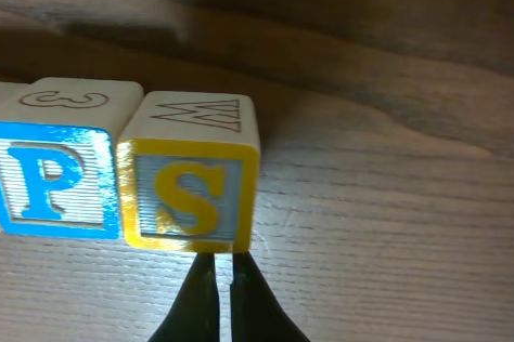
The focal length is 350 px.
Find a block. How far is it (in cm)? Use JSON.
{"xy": [188, 145], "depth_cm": 7.2}
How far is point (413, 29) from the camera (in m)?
0.087
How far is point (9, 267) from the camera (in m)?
0.133
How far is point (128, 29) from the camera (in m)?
0.091
